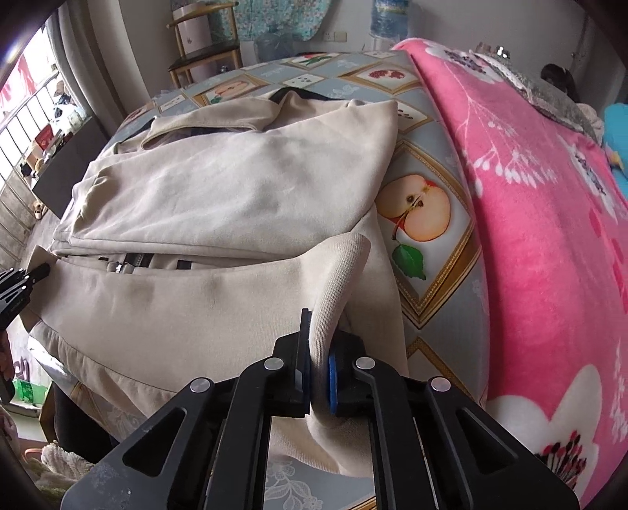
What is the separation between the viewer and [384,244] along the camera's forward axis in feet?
0.535

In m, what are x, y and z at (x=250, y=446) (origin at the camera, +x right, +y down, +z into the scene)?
(-0.017, 0.046, 0.043)

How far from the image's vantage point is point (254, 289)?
15.4 cm

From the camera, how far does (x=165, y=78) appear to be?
106.2 cm

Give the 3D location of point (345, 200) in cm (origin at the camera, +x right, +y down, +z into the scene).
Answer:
(1.8, -4.2, 17.3)

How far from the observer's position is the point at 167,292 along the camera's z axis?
15.7 cm

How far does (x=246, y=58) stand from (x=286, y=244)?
6.203ft

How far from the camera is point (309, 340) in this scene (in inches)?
3.63

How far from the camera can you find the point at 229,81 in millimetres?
381

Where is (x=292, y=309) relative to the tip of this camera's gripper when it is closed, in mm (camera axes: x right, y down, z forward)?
(-19, -4, 17)

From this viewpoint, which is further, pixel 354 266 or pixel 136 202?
pixel 136 202

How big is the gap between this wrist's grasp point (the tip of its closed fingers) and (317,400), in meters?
0.052

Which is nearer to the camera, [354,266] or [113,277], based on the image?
[354,266]

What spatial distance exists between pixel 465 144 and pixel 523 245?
0.154 m

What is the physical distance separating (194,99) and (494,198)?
524 mm

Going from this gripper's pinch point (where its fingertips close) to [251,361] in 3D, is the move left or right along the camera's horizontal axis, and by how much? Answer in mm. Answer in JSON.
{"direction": "left", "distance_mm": 43}

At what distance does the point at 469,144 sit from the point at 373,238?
0.213 metres

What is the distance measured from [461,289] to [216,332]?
0.562ft

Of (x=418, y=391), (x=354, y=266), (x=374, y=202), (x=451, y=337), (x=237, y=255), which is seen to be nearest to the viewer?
(x=418, y=391)

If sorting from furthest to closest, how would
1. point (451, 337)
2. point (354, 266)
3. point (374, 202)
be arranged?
point (374, 202)
point (451, 337)
point (354, 266)

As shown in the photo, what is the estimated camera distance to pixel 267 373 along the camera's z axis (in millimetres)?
72

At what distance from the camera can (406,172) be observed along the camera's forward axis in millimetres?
200

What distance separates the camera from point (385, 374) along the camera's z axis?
72 millimetres

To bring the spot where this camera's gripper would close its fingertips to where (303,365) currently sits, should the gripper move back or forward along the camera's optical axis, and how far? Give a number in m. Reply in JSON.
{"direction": "back", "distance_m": 0.050}

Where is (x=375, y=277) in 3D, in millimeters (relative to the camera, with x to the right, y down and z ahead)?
(33, 12, 141)

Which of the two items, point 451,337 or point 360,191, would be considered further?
point 360,191

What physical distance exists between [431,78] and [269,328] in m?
0.498
